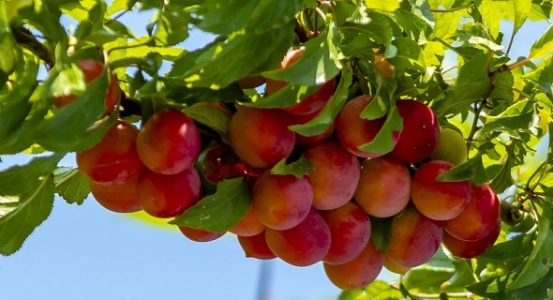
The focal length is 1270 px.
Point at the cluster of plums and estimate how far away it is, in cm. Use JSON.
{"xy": [309, 196], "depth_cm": 64.2}
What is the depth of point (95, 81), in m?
0.571
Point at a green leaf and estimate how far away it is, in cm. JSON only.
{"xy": [237, 57], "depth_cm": 58.6}
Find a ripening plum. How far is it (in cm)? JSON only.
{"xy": [308, 100], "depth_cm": 61.3}
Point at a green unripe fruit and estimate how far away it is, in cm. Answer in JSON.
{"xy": [450, 147], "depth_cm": 70.4}
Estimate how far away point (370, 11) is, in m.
0.626
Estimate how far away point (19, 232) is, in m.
0.639
